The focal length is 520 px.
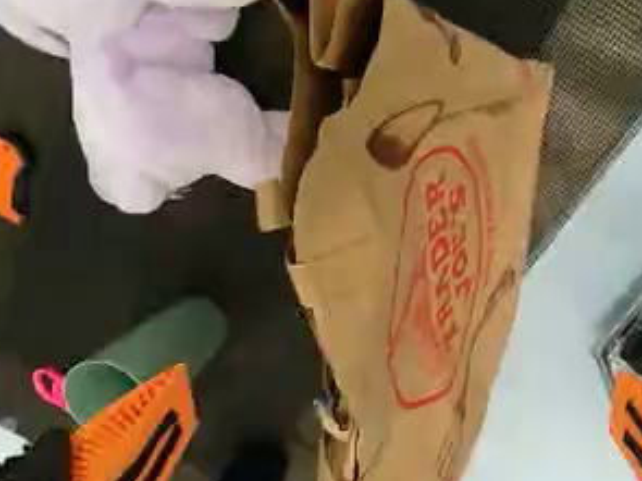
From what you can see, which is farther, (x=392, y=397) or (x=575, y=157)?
(x=575, y=157)

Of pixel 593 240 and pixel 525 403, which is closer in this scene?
pixel 593 240

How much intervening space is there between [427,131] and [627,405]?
0.203 meters

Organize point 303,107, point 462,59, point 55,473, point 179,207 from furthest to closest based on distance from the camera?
point 179,207 → point 462,59 → point 303,107 → point 55,473

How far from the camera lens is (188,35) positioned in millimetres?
450

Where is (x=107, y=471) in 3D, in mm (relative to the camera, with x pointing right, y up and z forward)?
(-52, -57, 135)

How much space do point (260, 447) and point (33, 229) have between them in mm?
381

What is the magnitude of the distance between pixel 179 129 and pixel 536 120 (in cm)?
30.8

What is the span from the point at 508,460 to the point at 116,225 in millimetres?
1190

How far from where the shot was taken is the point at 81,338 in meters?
0.715

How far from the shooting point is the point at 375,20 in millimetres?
193

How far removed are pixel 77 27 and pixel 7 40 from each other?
0.900ft

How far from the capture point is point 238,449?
697mm

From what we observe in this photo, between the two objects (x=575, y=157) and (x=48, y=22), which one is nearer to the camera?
(x=48, y=22)

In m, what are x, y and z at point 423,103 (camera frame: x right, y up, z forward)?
(0.053, 0.070, 0.266)

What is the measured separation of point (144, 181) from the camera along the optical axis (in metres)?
0.464

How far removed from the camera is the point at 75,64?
434 mm

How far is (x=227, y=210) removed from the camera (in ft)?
1.957

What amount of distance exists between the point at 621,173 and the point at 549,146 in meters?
0.706

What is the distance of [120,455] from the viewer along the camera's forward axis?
0.140 meters

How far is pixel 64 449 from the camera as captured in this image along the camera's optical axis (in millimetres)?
138

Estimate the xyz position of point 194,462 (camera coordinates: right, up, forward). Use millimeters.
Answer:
(-171, -306, 731)

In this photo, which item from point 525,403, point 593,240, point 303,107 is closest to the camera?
point 303,107
